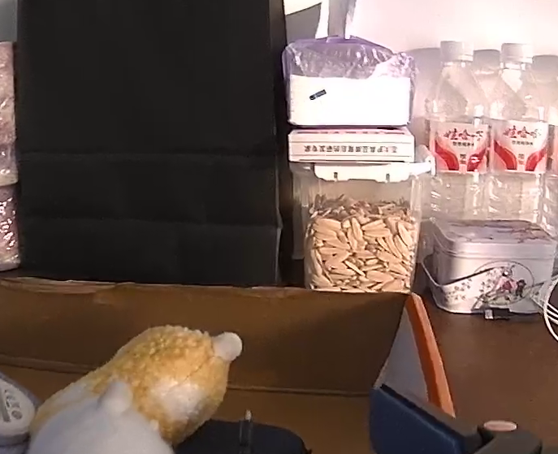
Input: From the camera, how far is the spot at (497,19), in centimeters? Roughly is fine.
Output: It's roughly 56 cm from the lens.
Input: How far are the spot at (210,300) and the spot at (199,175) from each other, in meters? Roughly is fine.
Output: 0.19 m or so.
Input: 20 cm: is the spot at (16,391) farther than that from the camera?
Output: yes
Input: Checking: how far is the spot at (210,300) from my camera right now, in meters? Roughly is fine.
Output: Somewhere near 0.36 m.
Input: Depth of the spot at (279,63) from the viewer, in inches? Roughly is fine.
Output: It's roughly 20 in from the lens.
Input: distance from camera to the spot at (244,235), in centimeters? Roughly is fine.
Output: 53 cm.
